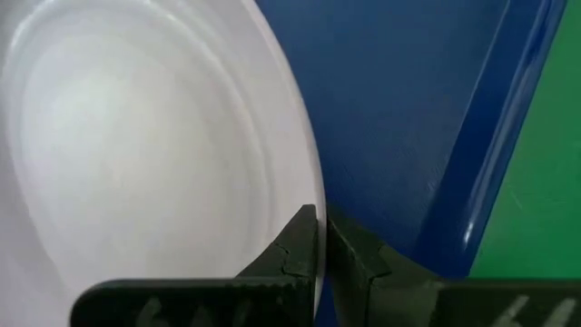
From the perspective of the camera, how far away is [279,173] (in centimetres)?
11.8

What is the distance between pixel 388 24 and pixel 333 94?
0.188 feet

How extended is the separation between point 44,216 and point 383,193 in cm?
18.7

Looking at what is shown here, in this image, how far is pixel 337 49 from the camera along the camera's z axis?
0.196m

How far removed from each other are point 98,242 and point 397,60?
200 millimetres

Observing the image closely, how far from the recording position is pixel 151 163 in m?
0.137

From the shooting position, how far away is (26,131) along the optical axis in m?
0.148

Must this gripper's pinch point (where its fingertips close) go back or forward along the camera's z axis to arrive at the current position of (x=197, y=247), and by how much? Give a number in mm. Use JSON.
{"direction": "forward", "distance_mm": 28}

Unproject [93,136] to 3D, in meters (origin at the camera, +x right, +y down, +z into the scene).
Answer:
(-0.096, -0.014, 0.141)

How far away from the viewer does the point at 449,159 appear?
16.3 cm

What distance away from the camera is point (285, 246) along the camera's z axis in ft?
0.234

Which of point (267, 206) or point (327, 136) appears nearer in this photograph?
point (267, 206)

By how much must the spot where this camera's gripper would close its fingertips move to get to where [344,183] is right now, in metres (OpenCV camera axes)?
(0.021, -0.008, 0.070)

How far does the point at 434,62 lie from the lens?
0.177 m

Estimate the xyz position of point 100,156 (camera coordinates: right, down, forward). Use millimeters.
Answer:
(-94, -5, 142)

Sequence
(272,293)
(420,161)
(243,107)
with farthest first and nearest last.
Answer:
(420,161)
(243,107)
(272,293)

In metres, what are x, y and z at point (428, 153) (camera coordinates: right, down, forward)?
(0.078, -0.008, 0.168)

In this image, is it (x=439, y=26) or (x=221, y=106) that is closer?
(x=221, y=106)

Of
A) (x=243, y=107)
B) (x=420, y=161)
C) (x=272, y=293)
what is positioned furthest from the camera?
(x=420, y=161)

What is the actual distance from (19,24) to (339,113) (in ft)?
0.544

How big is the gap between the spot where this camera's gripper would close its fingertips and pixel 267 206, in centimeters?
2.7

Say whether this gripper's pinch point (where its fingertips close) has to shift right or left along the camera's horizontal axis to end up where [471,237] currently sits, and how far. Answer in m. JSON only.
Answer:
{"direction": "right", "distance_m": 0.078}

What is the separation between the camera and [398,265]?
6.3 cm

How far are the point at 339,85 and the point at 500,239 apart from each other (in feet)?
0.412

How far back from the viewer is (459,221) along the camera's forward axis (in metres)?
0.148

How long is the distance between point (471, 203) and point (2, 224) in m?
0.244
